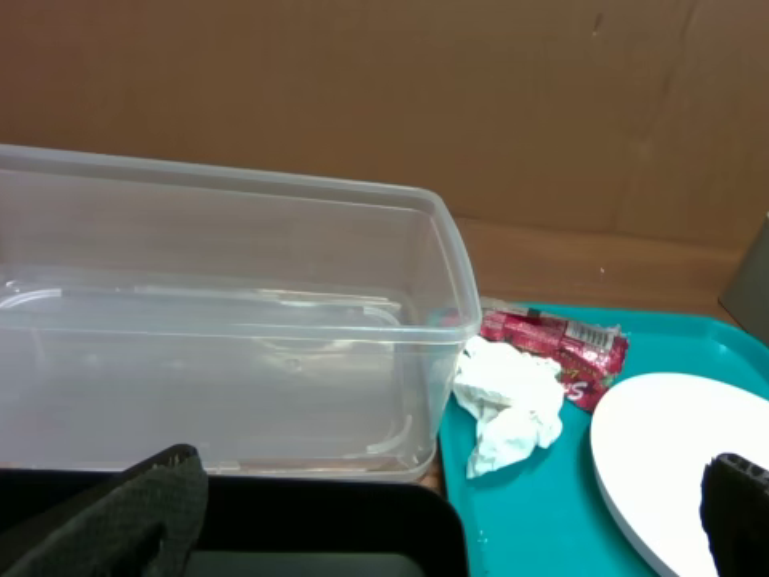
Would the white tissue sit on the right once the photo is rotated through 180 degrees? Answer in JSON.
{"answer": "no"}

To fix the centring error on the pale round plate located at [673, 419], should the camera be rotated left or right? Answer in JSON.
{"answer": "right"}

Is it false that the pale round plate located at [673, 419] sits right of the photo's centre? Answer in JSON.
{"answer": "no"}

